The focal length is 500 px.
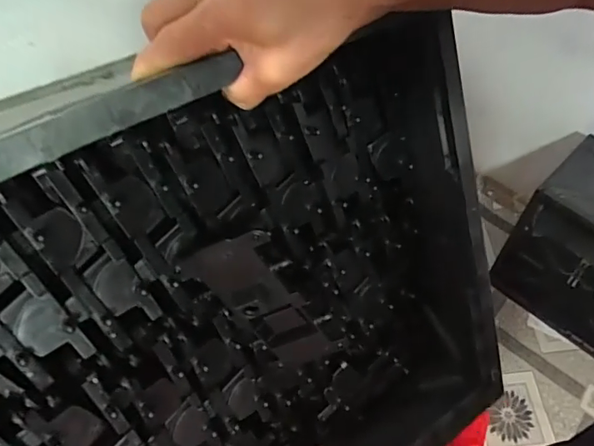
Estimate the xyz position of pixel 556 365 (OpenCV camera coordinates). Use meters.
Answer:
(0.738, 0.405, 1.368)

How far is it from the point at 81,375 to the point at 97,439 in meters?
0.053

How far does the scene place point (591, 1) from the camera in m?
0.356

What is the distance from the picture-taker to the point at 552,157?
1.645 meters

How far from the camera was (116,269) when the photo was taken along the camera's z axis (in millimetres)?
347

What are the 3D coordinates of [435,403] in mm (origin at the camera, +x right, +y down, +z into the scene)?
(154, 199, 540)

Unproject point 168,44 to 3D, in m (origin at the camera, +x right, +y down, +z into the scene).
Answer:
(-0.067, -0.093, 0.264)

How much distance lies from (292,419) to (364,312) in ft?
0.410

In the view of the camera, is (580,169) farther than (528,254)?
No

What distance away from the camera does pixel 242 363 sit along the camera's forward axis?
1.397 ft

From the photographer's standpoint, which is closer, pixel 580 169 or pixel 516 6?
pixel 516 6

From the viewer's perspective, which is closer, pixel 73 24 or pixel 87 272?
pixel 87 272

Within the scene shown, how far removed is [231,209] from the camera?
38.3 centimetres

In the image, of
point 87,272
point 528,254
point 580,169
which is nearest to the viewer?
point 87,272

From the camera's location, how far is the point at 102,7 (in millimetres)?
626

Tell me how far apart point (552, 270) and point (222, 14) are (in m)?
1.601

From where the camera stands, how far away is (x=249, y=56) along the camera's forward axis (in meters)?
0.269

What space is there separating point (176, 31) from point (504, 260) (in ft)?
4.963

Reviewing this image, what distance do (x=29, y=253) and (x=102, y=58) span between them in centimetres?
41.0

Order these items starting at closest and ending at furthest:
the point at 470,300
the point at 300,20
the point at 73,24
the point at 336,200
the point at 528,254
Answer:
the point at 300,20 < the point at 336,200 < the point at 470,300 < the point at 73,24 < the point at 528,254

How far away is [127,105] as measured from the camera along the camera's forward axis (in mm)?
261

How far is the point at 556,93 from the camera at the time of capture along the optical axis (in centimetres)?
127.4

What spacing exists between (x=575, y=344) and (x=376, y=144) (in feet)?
4.240
